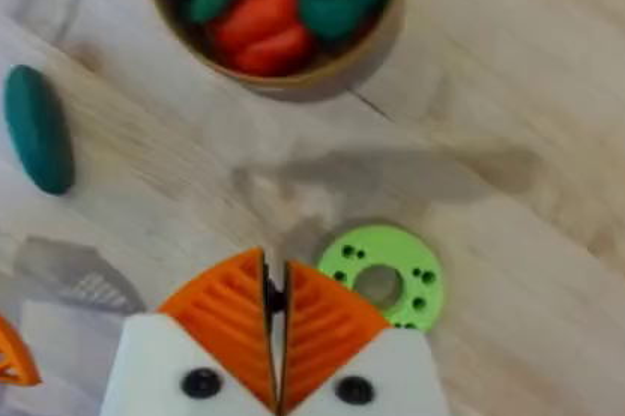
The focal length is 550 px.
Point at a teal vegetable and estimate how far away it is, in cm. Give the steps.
Position in the image: (30, 102)
Edge pixels: (18, 67), (59, 194)
Size in the image = √((59 - 18)² + (194 - 67)²) = 133 px
Actual size ≈ 8.9 cm
Depth = focal length · actual size / size in the image = 550 · 8.9 / 133 = 36.8 cm
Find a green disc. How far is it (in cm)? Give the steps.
Position in the image: (374, 247)
Edge pixels: (342, 234), (440, 306)
Size in the image = √((440 - 342)² + (306 - 234)²) = 122 px
Actual size ≈ 8.5 cm
Depth = focal length · actual size / size in the image = 550 · 8.5 / 122 = 38.3 cm
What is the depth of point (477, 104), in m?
0.383
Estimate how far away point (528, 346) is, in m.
0.401
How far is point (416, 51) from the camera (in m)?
0.381
